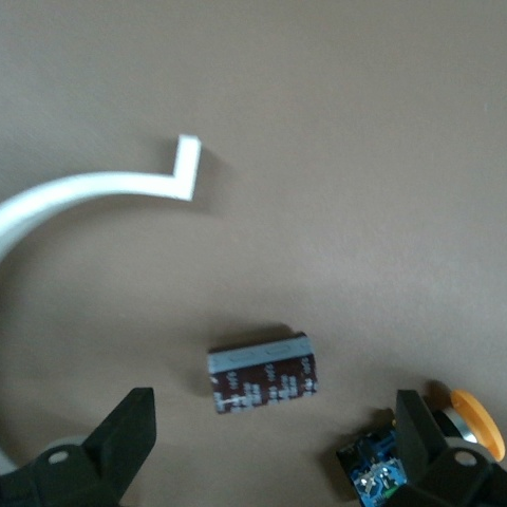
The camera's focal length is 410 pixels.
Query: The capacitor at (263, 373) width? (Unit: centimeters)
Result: 2.7 centimeters
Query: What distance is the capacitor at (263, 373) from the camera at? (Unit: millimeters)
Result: 178 millimeters
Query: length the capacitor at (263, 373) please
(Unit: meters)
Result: 0.046 meters
